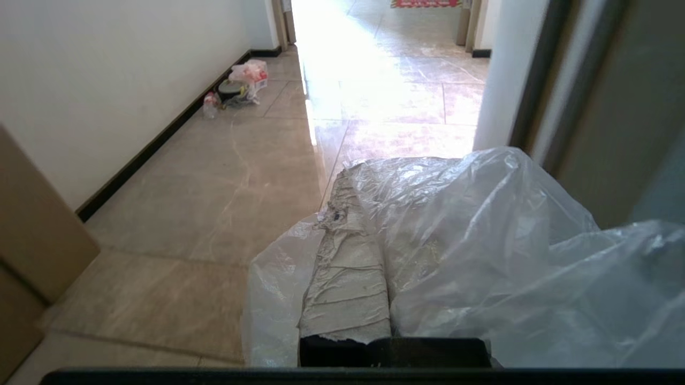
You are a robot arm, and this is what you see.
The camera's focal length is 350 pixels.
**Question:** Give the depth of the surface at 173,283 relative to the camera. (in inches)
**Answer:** It's about 36.2 in away.

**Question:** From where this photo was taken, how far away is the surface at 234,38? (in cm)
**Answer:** It's 199.2 cm away.

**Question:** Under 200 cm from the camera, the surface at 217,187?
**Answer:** yes

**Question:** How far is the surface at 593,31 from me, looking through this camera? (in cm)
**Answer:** It's 24.2 cm away.

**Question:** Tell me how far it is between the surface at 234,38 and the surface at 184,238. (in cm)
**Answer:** I'd say 141.3 cm.

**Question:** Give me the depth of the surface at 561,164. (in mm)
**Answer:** Roughly 310 mm.

